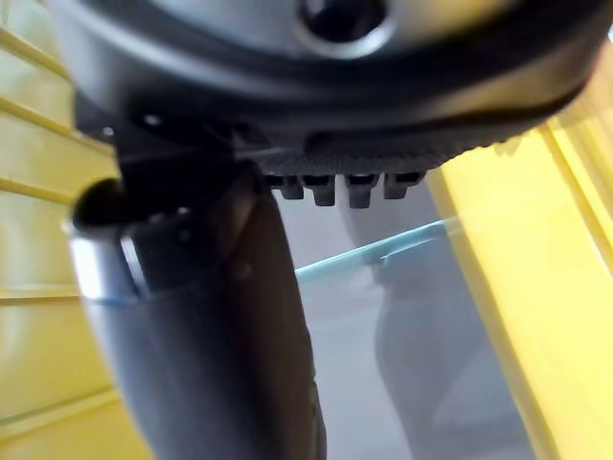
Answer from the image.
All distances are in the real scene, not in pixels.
Let me check the distance from pixel column 537, row 238 to pixel column 393, row 152. Use a full sentence.
Measured point to point, pixel column 537, row 238 and pixel column 393, row 152 are 158 millimetres apart.
pixel column 571, row 424 vs pixel column 344, row 146, which is further away
Use a full sentence.
Of pixel column 571, row 424 and pixel column 344, row 146, the more distant from the viewpoint is pixel column 571, row 424.
does pixel column 528, row 236 exceed 300 millimetres in distance from the camera
no
